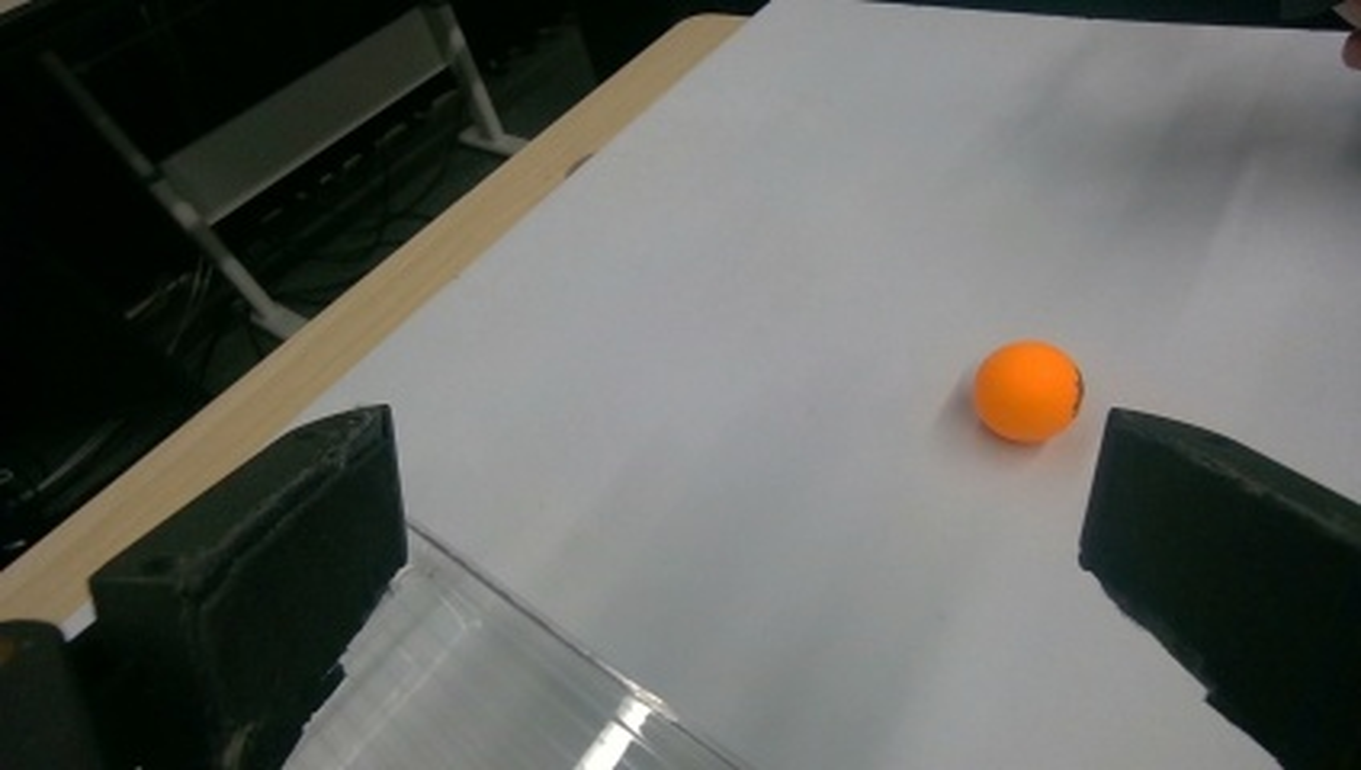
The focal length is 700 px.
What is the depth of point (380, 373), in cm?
39.2
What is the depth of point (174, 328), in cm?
161.0
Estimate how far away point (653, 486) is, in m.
0.31
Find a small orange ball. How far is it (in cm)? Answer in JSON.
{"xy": [1028, 380], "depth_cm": 26.7}
